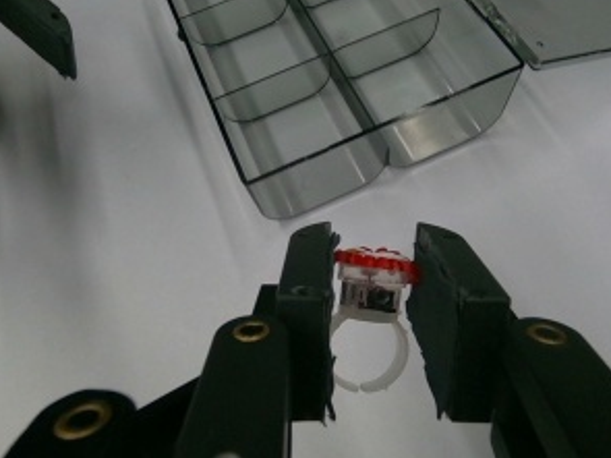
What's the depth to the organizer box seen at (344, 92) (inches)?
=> The organizer box seen at (344, 92) sits about 9.3 inches away.
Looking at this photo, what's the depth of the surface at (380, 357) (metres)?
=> It's roughly 0.184 metres from the lens.
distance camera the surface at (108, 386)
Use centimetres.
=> The surface at (108, 386) sits about 19.5 centimetres away.
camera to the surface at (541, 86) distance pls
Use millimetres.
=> Around 226 millimetres.
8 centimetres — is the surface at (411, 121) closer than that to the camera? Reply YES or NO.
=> NO.
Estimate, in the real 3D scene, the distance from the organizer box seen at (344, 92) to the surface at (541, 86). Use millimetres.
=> About 102 millimetres, straight-line.
